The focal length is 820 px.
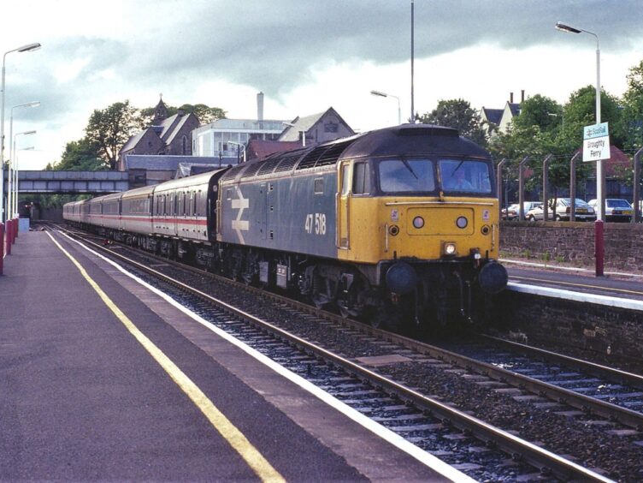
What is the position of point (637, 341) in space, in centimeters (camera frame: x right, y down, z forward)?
(420, 132, 1089)

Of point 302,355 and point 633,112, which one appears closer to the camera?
point 302,355

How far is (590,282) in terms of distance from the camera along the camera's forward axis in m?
20.4

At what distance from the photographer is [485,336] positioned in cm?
1314

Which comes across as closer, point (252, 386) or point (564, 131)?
point (252, 386)

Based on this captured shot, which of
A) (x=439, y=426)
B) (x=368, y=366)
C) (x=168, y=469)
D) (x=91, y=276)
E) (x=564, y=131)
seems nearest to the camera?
(x=168, y=469)

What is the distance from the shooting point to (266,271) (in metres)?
18.9

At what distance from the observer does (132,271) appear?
27180 millimetres

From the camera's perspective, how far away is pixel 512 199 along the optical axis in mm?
40154

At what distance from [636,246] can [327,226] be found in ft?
45.2

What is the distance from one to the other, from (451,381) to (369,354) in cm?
224

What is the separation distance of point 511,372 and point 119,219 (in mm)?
38863

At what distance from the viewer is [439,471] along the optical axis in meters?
5.93

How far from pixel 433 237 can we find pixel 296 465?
7.15m

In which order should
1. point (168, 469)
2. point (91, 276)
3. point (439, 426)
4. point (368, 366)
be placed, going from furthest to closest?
point (91, 276) → point (368, 366) → point (439, 426) → point (168, 469)

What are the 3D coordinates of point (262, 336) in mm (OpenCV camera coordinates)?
(-966, 1536, 13283)

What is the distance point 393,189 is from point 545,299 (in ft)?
9.67

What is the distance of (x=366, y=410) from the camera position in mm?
8276

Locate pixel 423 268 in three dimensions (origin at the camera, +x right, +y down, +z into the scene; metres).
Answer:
(1.61, 0.43, 12.92)

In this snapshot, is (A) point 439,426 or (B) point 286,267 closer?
(A) point 439,426

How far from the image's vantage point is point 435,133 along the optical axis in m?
13.4

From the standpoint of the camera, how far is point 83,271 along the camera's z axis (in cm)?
2474

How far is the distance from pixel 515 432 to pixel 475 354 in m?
4.51
